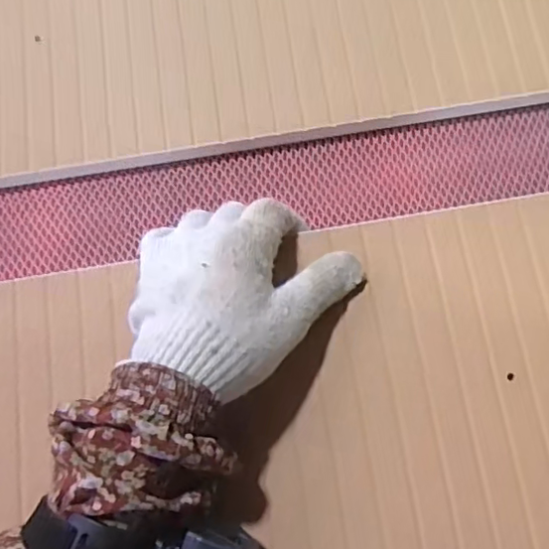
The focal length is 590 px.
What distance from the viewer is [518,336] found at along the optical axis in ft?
1.736

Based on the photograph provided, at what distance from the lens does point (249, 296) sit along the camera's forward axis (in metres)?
0.315

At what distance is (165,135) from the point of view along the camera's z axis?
45.7 centimetres

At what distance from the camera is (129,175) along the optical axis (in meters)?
0.455

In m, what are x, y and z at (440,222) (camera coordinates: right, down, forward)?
(0.106, -0.031, 0.373)

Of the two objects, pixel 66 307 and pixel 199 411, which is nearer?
pixel 199 411

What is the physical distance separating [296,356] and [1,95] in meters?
0.315

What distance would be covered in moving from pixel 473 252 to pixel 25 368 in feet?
1.301

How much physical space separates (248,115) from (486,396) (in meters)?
0.318

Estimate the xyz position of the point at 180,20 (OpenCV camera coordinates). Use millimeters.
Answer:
(-70, -192, 488)

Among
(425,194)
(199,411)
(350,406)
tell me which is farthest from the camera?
(425,194)

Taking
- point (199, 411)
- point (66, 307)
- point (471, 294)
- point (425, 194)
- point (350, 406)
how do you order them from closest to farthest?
1. point (199, 411)
2. point (350, 406)
3. point (66, 307)
4. point (425, 194)
5. point (471, 294)

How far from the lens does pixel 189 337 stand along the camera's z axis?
300mm

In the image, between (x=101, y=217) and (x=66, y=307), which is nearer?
(x=66, y=307)

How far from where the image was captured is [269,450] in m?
0.338

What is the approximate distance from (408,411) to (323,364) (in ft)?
0.190

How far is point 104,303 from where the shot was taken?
38.4cm

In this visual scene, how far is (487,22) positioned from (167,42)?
244mm

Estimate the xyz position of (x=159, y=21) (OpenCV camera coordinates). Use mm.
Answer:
(-86, -192, 491)

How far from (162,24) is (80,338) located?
0.258 meters

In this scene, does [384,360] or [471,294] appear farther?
[471,294]

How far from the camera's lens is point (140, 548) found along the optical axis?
0.278 metres

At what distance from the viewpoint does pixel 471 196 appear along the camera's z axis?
1.426 ft
